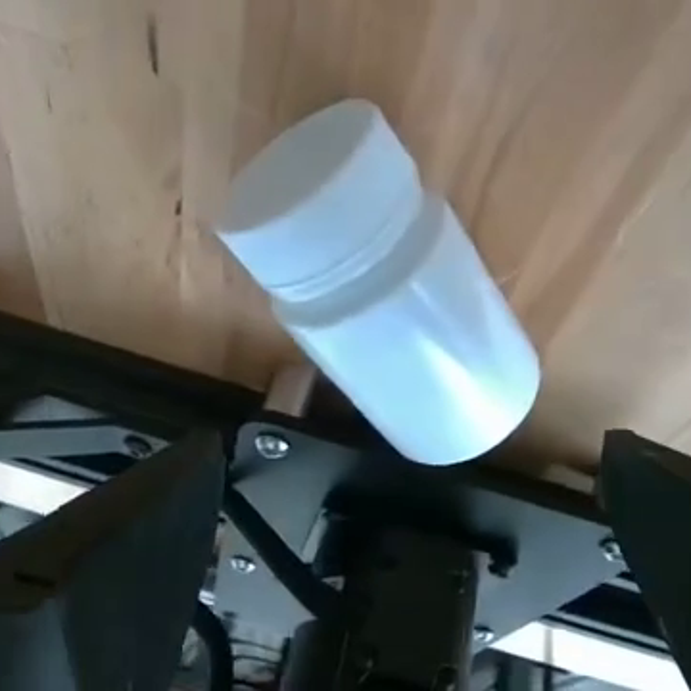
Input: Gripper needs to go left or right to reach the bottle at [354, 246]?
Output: left
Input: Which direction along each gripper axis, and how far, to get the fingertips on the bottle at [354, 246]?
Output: left by 0.012 m / up by 0.035 m / forward by 0.007 m
